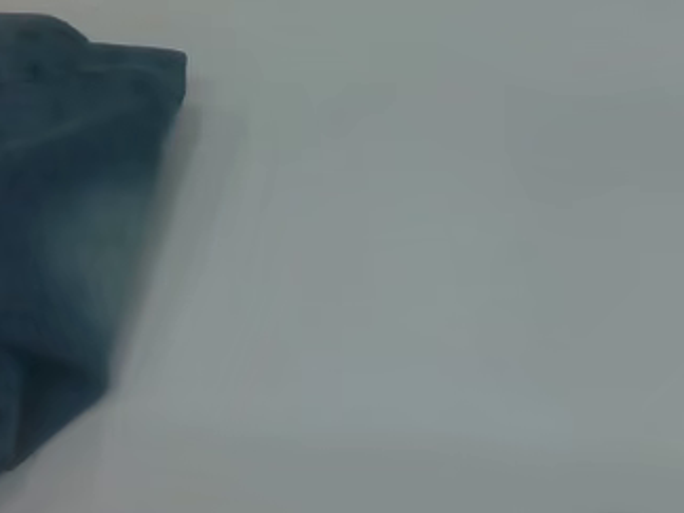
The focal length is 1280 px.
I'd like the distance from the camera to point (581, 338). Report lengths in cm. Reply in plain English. Point (581, 338) is at a depth of 47.2 cm.
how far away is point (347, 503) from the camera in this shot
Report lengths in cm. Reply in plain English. The z-distance from the camera to point (347, 503) is 44.3 cm.
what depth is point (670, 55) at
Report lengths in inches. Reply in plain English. From the viewpoint of this photo, point (670, 55) is 22.1 in away.
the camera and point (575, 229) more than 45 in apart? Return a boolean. false
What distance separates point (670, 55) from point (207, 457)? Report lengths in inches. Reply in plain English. distance from point (670, 55) to point (207, 457) is roughly 10.7 in
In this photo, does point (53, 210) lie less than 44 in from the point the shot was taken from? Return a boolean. true
